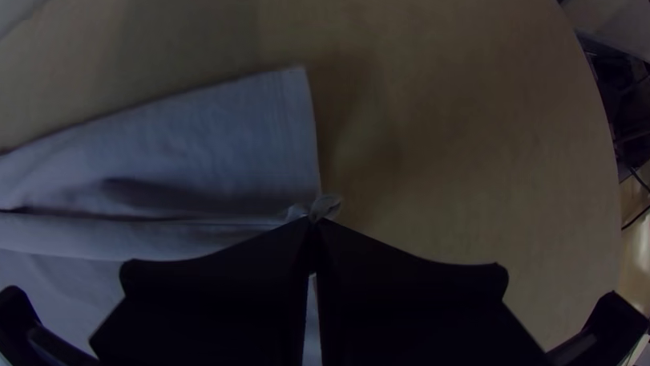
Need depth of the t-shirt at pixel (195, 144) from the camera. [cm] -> Looks like 11.9 centimetres.
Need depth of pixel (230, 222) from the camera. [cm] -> Looks like 12.2 centimetres.
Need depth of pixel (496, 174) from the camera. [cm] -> Looks like 14.5 centimetres.
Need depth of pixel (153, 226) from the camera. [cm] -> Looks like 11.7 centimetres.
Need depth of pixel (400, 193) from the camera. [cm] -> Looks like 14.0 centimetres.
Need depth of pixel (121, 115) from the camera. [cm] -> Looks like 12.9 centimetres.
